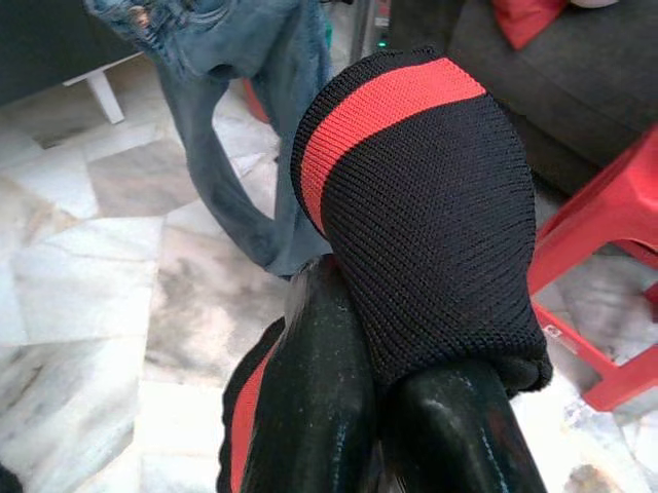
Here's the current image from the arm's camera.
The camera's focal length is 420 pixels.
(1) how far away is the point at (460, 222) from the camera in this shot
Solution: The distance between the lens and the point at (460, 222) is 0.065 m.
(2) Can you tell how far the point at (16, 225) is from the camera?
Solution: The z-distance from the camera to the point at (16, 225) is 0.856 m.
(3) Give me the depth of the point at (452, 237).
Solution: The estimated depth of the point at (452, 237) from the camera is 0.063 m.
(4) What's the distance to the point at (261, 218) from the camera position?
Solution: By my estimate, the point at (261, 218) is 0.811 m from the camera.
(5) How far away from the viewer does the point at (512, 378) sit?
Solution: The camera is separated from the point at (512, 378) by 0.068 m.
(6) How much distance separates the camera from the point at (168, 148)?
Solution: From the viewpoint of this photo, the point at (168, 148) is 1.008 m away.
